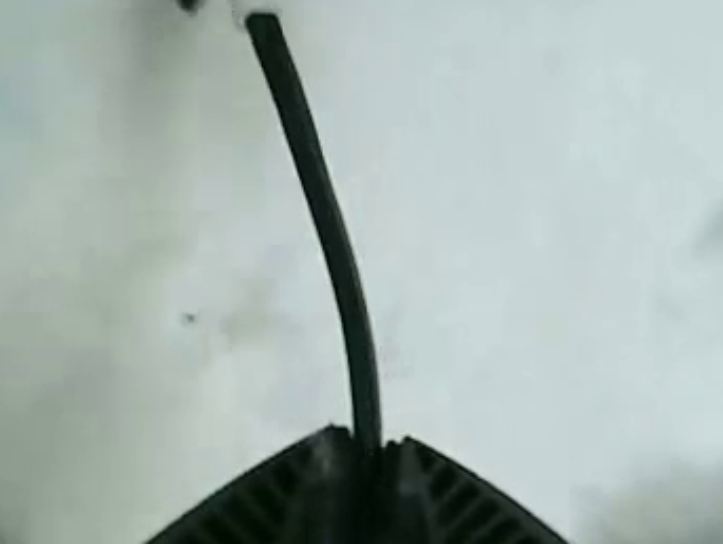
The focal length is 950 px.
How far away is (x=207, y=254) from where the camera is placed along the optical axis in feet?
0.62

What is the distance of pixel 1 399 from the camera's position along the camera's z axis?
0.640ft

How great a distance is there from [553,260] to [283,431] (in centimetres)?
6.4

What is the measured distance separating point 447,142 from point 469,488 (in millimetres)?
84

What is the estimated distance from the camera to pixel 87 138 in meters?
0.19

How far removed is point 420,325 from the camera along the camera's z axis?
0.19 metres

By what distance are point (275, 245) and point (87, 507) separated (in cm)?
6.9

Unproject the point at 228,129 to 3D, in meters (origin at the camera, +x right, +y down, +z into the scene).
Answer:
(-0.025, -0.027, 0.184)

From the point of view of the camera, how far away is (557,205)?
186mm

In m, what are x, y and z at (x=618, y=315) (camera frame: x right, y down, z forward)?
(0.051, 0.009, 0.189)

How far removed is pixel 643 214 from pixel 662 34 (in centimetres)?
3.3

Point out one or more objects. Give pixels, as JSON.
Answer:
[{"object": "black cord", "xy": [331, 241]}]

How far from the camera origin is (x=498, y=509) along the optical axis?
114mm

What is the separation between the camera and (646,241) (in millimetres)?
187

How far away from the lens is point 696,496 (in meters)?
0.19
